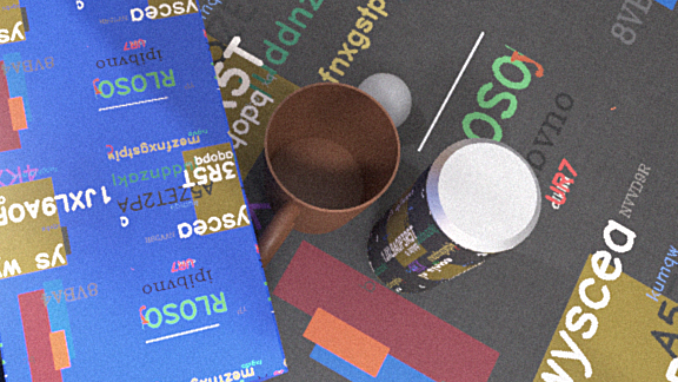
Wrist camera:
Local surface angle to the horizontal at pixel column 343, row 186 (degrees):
0
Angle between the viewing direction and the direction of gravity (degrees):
19
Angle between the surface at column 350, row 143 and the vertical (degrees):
5
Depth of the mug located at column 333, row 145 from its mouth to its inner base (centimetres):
6.7
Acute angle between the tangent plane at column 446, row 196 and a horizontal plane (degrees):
0
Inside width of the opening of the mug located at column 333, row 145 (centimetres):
7.0
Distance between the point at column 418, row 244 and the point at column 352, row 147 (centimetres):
11.4
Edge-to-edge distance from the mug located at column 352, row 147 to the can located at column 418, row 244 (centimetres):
0.8
